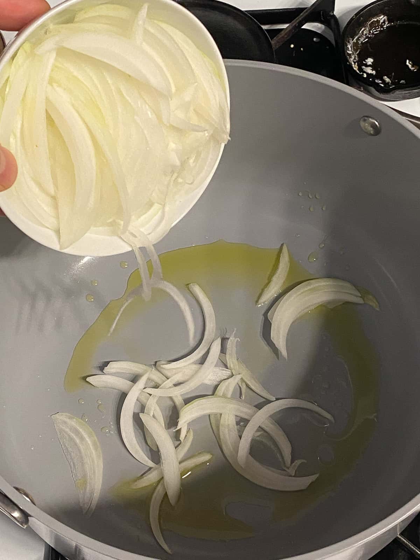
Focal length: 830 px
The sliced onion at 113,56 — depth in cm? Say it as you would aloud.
forty-eight centimetres
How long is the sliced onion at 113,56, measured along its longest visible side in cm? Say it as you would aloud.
eight centimetres
